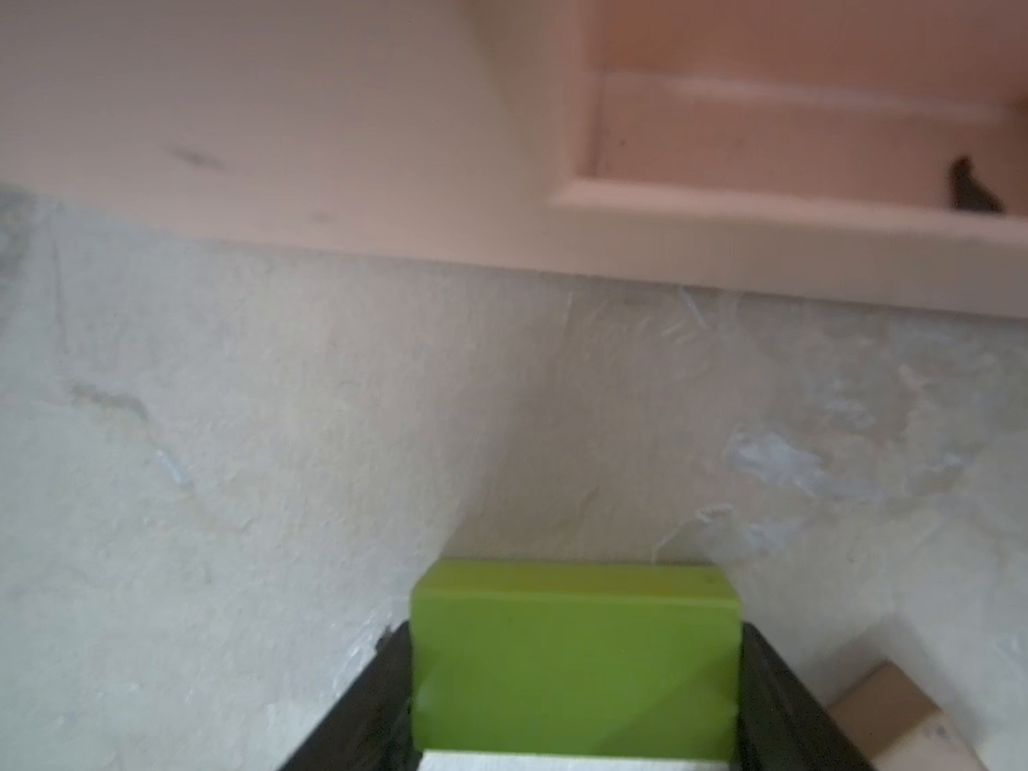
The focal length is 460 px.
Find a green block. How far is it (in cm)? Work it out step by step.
Location: (564, 660)
Opposite edges: (413, 653), (738, 663)
Size in pixels = sqrt((738 - 413)^2 + (663 - 653)^2) = 325 px
Actual size: about 5.9 cm
Distance from the camera = focal length * actual size / size in pixels = 460 * 5.9 / 325 = 8.4 cm
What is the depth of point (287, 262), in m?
0.096
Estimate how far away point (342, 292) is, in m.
0.096
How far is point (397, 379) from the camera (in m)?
0.097
